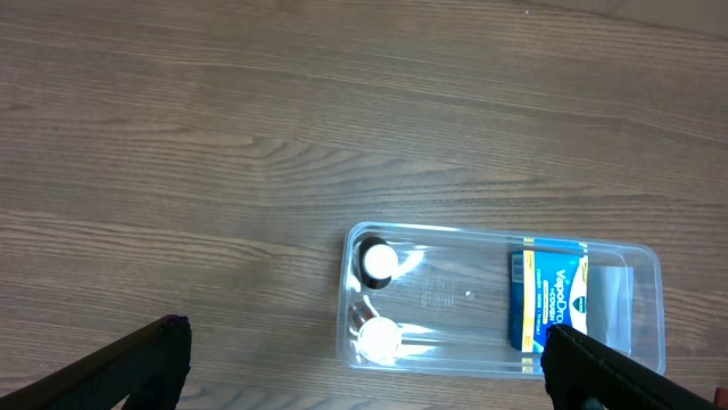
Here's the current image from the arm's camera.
[INFO] required lateral move for the white cap at pixel (380, 256): right
[INFO] the white cap at pixel (380, 256) ahead of fingertips along the approach axis: 19.8 centimetres
